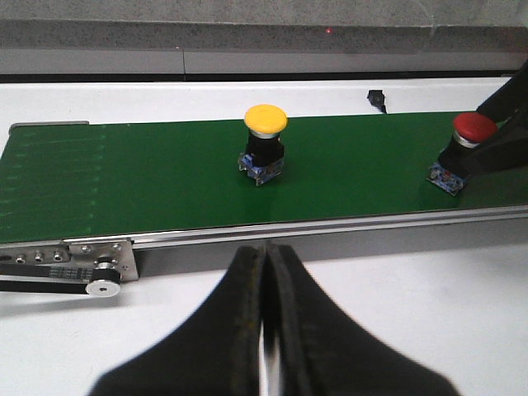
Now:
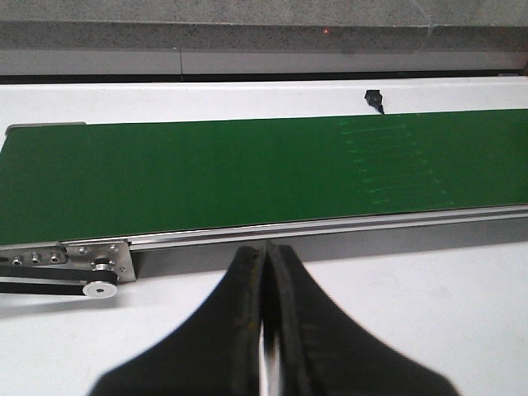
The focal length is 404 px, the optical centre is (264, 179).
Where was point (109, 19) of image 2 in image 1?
[112, 18]
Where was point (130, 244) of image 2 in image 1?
[133, 243]
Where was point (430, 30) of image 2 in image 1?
[433, 30]
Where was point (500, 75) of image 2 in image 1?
[502, 76]
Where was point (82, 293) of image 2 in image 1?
[85, 292]
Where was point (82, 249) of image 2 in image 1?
[85, 248]
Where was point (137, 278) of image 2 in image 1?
[140, 277]
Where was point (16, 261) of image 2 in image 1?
[20, 259]
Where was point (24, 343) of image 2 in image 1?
[26, 341]
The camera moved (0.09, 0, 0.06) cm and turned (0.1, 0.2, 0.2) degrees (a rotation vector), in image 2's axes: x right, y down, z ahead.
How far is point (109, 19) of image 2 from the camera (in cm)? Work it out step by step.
Same point in image 1: (112, 18)
Lens distortion: small
With the camera's turn undone = (112, 18) rotated by (-0.1, -0.2, -0.2) degrees = (110, 19)
Shift in x = 110 - 109 = 1 px, too small to triangulate
Estimated depth ≈ 53.7 cm
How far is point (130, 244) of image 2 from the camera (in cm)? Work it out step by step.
Same point in image 1: (133, 243)
Lens distortion: small
With the camera's turn undone = (133, 243) rotated by (-0.1, -0.2, -0.2) degrees = (132, 244)
Shift in x = 132 - 130 = 2 px, too small to triangulate
Estimated depth ≈ 35.4 cm
